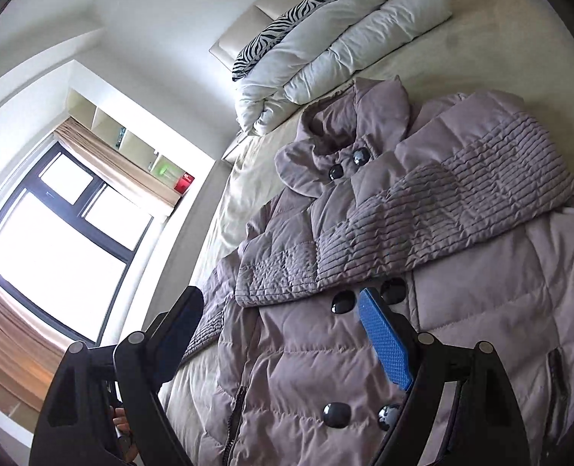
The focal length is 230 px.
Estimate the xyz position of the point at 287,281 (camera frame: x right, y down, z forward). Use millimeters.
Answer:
(1, 58, 276)

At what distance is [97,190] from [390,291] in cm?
254.3

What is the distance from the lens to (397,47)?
48.5 centimetres

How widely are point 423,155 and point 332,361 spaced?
8.75 inches

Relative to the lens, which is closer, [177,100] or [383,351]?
[383,351]

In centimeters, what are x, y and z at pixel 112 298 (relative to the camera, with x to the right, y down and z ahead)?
(-154.0, 59.7, 160.8)

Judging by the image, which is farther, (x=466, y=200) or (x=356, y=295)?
(x=356, y=295)

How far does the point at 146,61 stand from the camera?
1.356 meters

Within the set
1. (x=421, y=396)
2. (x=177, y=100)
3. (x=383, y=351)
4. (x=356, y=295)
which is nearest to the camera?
(x=421, y=396)

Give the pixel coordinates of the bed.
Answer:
[496,44]

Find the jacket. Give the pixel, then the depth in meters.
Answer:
[458,325], 0.130 meters

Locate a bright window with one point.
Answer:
(59, 242)

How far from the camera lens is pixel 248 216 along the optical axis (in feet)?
1.848

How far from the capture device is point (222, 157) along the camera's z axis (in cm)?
177.2

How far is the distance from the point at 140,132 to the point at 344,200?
6.629ft

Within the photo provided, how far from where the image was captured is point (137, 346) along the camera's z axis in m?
0.064

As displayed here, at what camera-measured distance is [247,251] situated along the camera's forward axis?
0.374 m

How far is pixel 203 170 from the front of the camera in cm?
189.3

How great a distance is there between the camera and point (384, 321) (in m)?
0.084

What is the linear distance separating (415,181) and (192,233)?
141.7cm
